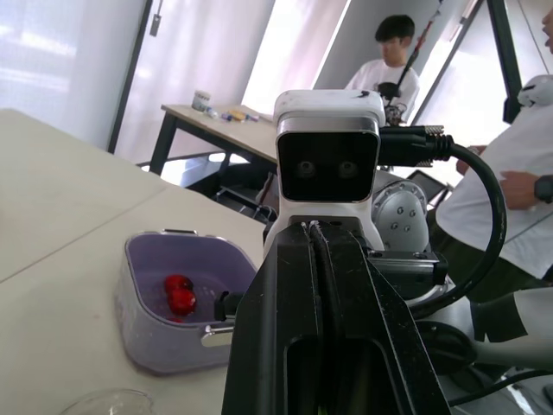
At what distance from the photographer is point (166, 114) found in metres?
1.294

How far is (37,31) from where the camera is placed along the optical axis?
2.735 ft

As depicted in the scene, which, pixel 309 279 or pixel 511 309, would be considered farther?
pixel 511 309

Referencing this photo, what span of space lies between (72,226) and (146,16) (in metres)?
1.011

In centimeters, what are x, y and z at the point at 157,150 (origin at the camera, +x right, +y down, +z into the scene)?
(-46.5, -22.3, 131.2)

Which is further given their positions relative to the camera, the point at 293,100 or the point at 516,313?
the point at 516,313

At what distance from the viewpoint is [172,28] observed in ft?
4.401

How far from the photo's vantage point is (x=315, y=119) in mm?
127

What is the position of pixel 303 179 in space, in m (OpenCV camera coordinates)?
(0.011, -0.012, 0.145)

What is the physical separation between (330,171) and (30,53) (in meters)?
1.016

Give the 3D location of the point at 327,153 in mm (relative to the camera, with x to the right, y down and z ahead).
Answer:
(20, -21, 134)

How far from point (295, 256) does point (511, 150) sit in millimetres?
1118

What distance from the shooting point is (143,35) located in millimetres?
1192

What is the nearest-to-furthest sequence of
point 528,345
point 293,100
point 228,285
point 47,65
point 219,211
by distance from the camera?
point 293,100 → point 528,345 → point 228,285 → point 219,211 → point 47,65

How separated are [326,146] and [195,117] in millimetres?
1300

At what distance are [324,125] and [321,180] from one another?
2.6cm

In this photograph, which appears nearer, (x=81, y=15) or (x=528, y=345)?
(x=528, y=345)

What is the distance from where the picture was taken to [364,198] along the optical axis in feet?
0.491

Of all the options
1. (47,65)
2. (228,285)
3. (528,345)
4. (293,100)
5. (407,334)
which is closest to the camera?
(407,334)

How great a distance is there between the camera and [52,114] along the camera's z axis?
96.1cm

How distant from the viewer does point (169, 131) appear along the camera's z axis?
4.290 feet

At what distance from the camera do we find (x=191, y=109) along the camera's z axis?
1424 mm

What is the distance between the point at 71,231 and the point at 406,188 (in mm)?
421
